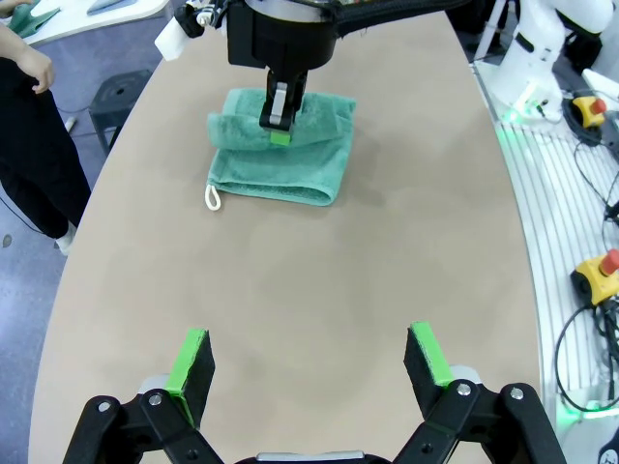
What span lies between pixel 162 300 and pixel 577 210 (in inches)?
31.02

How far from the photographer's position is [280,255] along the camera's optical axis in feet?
1.29

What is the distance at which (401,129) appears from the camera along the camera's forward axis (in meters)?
0.49

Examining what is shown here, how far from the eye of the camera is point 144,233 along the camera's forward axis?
40.6cm

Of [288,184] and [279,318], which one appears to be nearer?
[279,318]

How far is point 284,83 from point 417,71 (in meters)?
0.39

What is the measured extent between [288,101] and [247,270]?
0.19m

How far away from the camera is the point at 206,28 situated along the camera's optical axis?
634mm

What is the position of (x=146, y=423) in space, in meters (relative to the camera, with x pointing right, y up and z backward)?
(-0.045, -0.052, -0.081)

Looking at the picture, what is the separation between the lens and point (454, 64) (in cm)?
57.4

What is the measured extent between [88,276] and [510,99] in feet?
2.96

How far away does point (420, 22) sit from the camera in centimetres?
64.8

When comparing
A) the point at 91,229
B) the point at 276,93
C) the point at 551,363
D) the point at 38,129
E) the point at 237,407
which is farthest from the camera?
the point at 38,129

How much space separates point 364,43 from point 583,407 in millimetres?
762

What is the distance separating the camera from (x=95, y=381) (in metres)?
0.32

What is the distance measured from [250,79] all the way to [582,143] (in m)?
0.83

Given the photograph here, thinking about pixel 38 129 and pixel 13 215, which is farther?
pixel 13 215

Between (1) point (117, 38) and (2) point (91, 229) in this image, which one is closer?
(2) point (91, 229)

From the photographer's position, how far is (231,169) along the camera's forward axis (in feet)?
1.41

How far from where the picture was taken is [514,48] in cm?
61.7

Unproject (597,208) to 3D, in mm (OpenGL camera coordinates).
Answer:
(656, 68, -601)

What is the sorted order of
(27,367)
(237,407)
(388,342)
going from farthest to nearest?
(27,367) > (388,342) > (237,407)

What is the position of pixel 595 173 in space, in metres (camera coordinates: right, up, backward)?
(0.709, 0.160, -0.648)
